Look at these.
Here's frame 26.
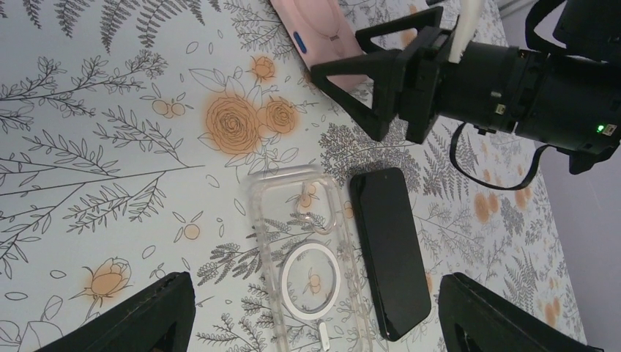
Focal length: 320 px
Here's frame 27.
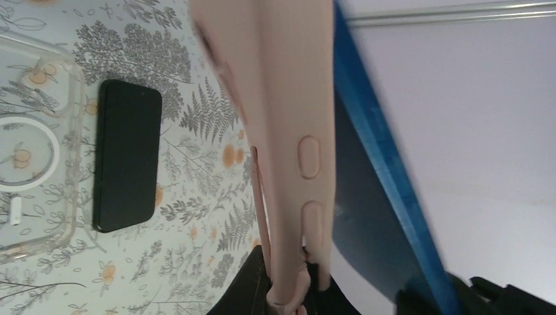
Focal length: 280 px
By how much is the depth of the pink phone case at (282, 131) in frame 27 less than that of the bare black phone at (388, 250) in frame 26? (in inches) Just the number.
9.2

